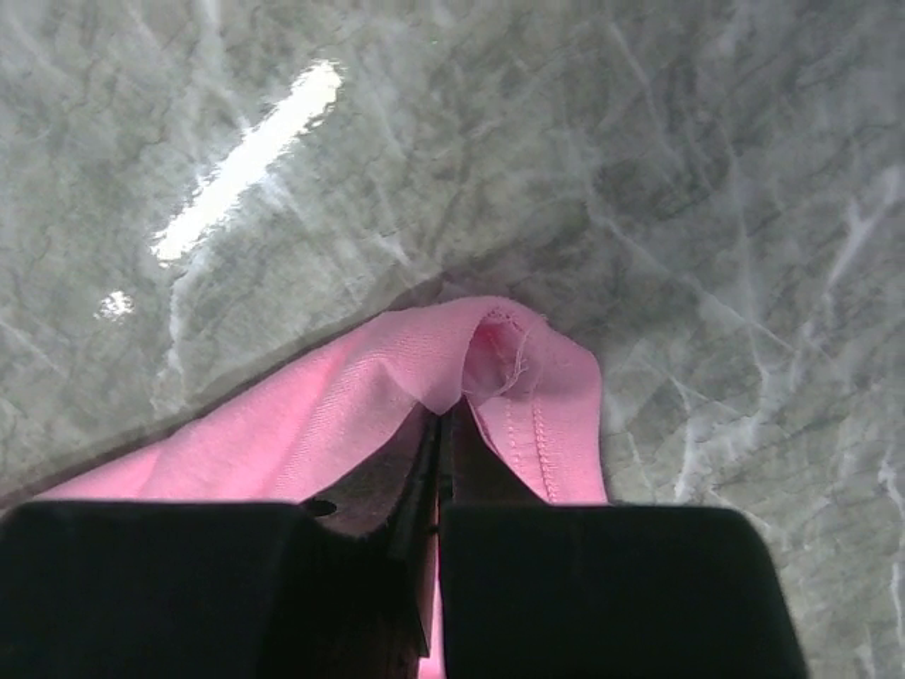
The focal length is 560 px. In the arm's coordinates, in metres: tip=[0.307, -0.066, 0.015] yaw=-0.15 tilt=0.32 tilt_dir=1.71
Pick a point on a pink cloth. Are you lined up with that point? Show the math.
Pink cloth: pixel (280, 442)
Going straight down, the gripper lands at: (446, 392)
Offset right in the image ≈ -0.047 m
Offset up in the image ≈ -0.016 m
Image right, in the arm's axes = (cos(yaw), sin(yaw)) = (cos(-0.15), sin(-0.15)) = (0.989, -0.149)
Image up, in the arm's axes = (-sin(yaw), cos(yaw)) = (0.149, 0.989)
Move = offset right * image right + offset up * image up = -0.047 * (0.989, -0.149) + (-0.016) * (0.149, 0.989) = (-0.049, -0.009) m
Target = tip + move = (0.307, -0.066) + (-0.049, -0.009) = (0.258, -0.075) m
Length of the move = sqrt((-0.049)^2 + (-0.009)^2) = 0.050 m
Lined up (within 0.02 m)? 0.050 >= 0.02, so no
